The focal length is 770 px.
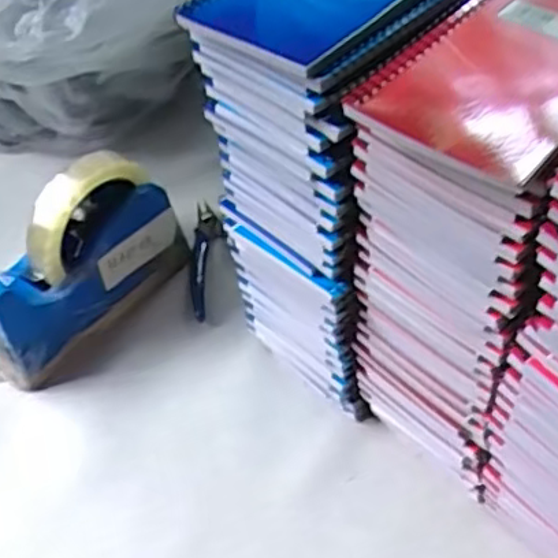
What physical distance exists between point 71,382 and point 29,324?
2.00 inches

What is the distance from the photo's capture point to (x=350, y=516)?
0.466m

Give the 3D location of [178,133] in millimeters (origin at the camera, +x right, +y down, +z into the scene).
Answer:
(-92, -134, 709)

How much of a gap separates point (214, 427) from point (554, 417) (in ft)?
0.803

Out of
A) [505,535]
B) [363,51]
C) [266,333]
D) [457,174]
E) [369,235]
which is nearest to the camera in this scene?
[457,174]

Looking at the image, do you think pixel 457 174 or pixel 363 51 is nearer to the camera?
pixel 457 174

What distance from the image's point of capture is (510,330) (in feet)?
1.116

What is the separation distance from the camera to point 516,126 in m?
0.347

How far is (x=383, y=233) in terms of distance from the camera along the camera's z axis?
0.372 m

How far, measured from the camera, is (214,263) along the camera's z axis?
2.010ft

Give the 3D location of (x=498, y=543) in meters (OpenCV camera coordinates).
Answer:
(0.126, 0.152, 0.447)

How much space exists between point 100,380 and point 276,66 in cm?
29.3

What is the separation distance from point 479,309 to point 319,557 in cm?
19.3

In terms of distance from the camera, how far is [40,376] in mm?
540

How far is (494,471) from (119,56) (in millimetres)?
401

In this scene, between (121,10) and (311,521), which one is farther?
(121,10)

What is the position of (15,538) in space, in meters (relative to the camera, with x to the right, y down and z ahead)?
(-0.156, 0.154, 0.470)

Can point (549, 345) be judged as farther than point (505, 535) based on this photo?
No

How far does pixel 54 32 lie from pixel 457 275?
33.7 centimetres

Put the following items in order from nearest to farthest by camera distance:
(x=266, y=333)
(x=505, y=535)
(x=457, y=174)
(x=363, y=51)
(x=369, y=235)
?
1. (x=457, y=174)
2. (x=363, y=51)
3. (x=369, y=235)
4. (x=505, y=535)
5. (x=266, y=333)

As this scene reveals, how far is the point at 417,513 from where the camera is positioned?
46.3cm

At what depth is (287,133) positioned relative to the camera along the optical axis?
370mm

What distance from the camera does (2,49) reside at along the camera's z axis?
1.703 ft
